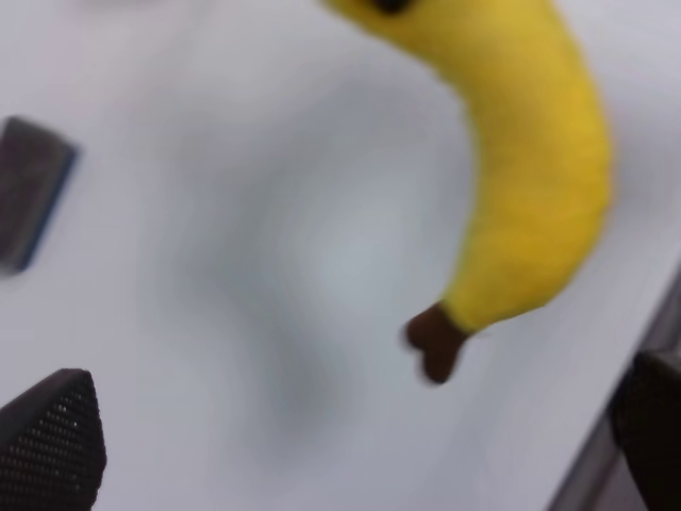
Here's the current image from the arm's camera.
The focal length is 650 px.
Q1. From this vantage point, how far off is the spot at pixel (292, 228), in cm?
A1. 47.3 centimetres

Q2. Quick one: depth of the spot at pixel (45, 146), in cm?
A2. 48.7 centimetres

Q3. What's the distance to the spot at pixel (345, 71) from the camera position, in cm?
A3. 48.7 centimetres

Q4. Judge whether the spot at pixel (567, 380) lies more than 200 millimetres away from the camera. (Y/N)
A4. Y

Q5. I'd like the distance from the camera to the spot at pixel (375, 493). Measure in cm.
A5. 43.8 centimetres

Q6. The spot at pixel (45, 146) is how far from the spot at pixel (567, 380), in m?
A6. 0.410 metres

